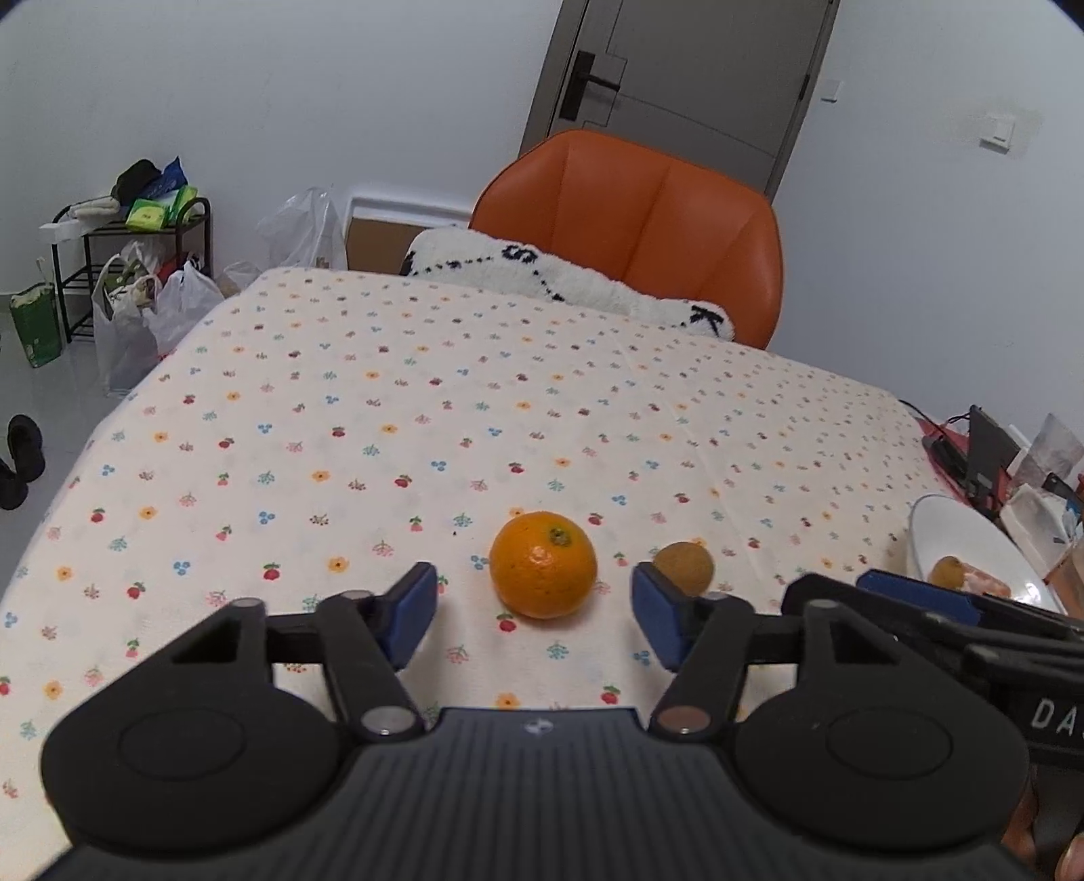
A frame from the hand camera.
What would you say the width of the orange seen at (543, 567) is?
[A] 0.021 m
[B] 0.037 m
[B]
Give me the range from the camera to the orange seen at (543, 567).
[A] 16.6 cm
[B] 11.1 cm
[A]
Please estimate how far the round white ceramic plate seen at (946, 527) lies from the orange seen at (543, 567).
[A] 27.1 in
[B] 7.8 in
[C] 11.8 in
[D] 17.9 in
[C]
